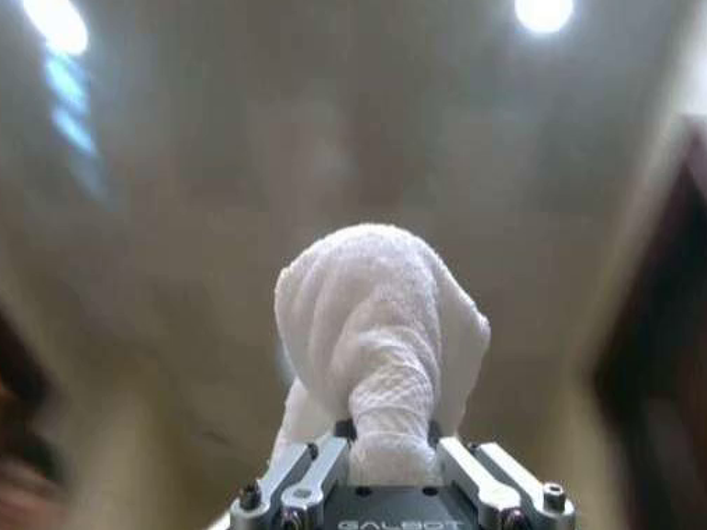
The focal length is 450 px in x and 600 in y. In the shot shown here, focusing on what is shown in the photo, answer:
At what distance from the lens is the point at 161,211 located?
5.366 feet

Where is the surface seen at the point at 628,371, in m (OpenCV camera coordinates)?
(0.914, 0.265, 1.462)

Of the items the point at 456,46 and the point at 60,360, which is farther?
the point at 60,360

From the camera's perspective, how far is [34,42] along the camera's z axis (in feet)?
4.392

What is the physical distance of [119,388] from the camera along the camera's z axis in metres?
2.034

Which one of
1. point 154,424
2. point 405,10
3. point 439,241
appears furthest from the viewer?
point 154,424

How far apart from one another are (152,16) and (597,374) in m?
1.687

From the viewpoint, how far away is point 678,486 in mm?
1193

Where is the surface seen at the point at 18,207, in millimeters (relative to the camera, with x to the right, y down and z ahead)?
(-1230, -158, 1669)

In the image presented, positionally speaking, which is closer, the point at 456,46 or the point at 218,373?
the point at 456,46

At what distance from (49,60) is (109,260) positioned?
0.609 meters

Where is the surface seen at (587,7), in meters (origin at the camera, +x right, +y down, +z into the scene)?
(0.623, -0.513, 1.193)

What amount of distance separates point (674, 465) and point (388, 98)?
1.132 metres

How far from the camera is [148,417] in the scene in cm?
205.6

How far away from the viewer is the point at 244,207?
1601 millimetres

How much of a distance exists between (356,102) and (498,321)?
919mm

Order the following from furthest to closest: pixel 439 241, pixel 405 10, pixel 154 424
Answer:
1. pixel 154 424
2. pixel 439 241
3. pixel 405 10

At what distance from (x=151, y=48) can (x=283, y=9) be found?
408 millimetres

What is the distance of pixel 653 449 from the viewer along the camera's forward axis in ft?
4.273

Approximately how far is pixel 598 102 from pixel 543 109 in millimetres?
160

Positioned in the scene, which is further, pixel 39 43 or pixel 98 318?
pixel 98 318

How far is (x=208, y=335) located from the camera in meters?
1.981

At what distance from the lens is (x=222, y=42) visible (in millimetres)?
1299
